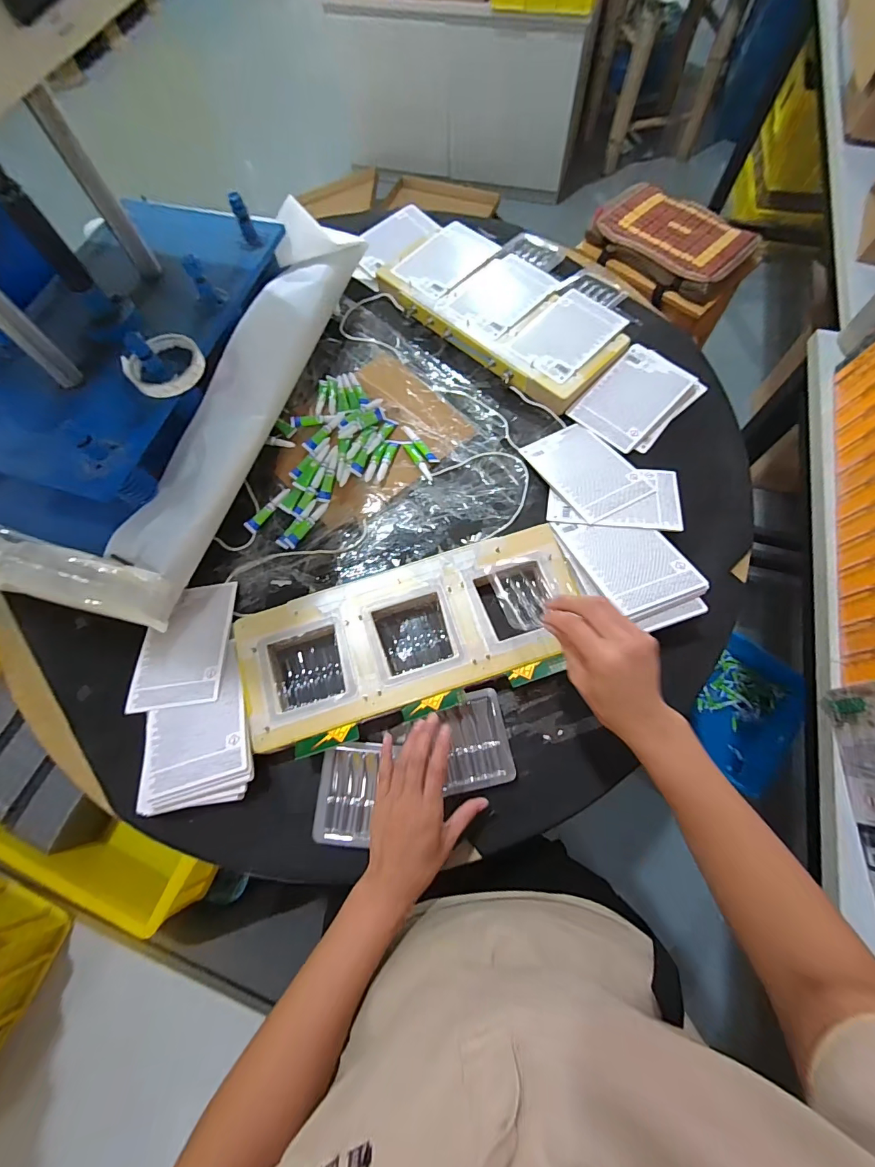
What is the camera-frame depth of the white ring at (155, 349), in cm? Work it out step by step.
Edges: (120, 365), (206, 365)
Actual size across the line of sight ≈ 10.9 cm
Size in pixels = 206 - 120 = 86 px
Focal length ≈ 440 px
Distance = focal length * actual size / size in pixels = 440 * 10.9 / 86 = 55.8 cm
